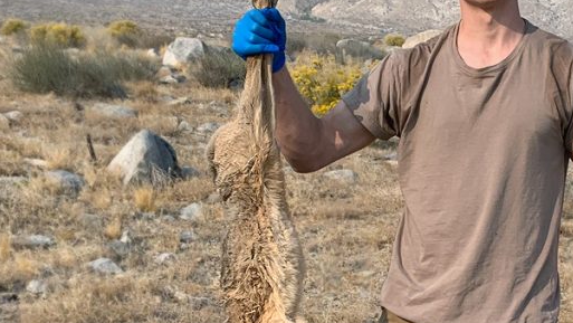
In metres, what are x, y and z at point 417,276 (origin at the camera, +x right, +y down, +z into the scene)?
(0.41, 0.36, 2.29)

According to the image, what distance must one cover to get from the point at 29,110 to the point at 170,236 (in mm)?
6024

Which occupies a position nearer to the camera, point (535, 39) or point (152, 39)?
point (535, 39)

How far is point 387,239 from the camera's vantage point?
700 centimetres

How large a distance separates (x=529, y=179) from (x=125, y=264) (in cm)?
470

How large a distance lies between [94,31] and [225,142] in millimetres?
26136

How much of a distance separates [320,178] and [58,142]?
11.5ft

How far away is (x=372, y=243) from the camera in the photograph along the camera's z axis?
22.8ft

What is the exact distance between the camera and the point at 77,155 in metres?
9.21

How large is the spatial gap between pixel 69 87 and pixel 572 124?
1241 cm

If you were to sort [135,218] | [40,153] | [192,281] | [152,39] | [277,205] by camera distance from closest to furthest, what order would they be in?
[277,205]
[192,281]
[135,218]
[40,153]
[152,39]

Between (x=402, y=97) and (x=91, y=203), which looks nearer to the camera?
(x=402, y=97)

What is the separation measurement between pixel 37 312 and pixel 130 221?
2.20 m

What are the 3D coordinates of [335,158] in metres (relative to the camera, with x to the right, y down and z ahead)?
(0.16, -0.01, 2.47)

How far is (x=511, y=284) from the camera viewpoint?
2141mm

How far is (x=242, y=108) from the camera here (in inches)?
81.9

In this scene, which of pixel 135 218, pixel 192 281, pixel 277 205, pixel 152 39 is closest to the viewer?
pixel 277 205

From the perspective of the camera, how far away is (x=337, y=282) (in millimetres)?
6048

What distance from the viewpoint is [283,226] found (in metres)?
2.09

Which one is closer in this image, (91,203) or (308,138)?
(308,138)

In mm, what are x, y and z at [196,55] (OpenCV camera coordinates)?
(-2052, -2414, 17012)

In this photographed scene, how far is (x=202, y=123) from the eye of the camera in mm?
11959

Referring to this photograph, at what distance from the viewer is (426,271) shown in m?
2.27
